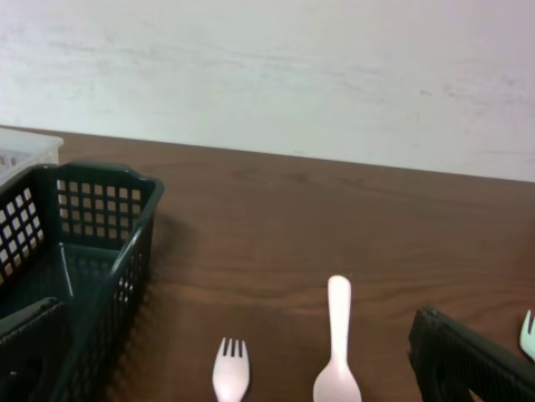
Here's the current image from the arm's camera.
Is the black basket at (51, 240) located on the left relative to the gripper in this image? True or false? True.
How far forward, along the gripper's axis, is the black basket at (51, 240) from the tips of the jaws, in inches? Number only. 9.1
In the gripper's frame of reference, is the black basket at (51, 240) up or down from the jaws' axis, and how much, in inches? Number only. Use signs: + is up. -4.4
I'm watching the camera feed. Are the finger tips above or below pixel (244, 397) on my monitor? Above.
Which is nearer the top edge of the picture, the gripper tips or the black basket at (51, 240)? The black basket at (51, 240).
